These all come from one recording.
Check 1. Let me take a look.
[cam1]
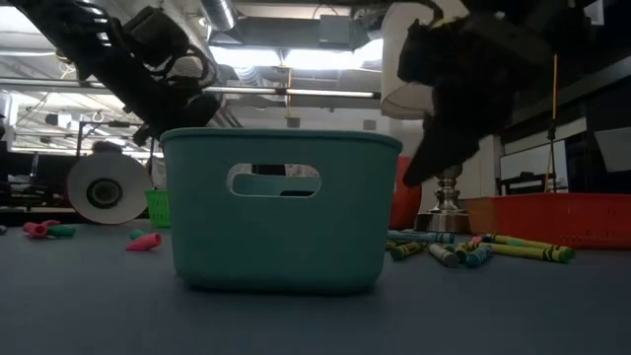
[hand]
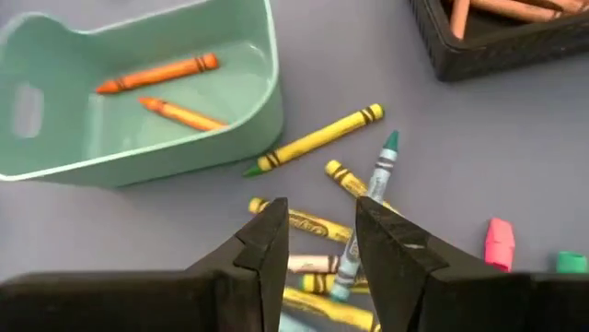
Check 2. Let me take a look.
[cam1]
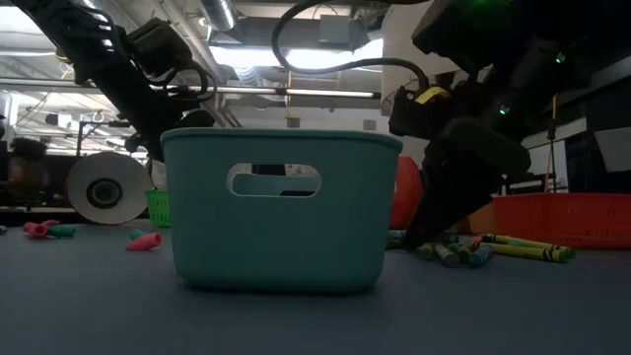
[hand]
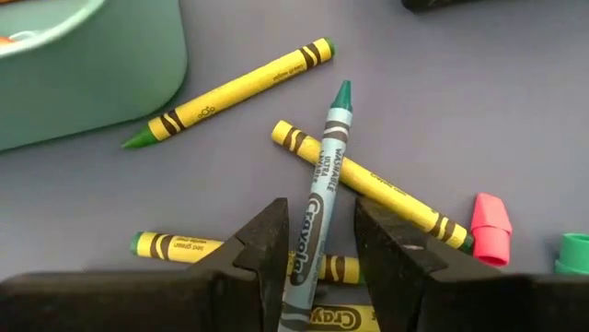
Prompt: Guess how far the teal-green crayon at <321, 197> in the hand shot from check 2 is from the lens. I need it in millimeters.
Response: 100 mm

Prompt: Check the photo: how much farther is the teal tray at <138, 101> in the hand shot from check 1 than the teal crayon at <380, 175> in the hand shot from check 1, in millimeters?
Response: 53 mm

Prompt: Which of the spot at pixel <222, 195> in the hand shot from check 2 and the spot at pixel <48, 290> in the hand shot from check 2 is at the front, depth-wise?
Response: The spot at pixel <48, 290> in the hand shot from check 2

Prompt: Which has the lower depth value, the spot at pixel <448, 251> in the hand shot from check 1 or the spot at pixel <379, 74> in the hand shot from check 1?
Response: The spot at pixel <448, 251> in the hand shot from check 1

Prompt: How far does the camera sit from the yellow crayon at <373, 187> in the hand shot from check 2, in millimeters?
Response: 107 mm

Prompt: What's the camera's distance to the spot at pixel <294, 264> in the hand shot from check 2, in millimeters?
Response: 99 mm

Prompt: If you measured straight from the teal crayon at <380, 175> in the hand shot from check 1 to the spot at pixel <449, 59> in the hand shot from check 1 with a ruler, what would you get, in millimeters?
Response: 66 mm

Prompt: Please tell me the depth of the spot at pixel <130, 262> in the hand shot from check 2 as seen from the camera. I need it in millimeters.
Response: 109 mm

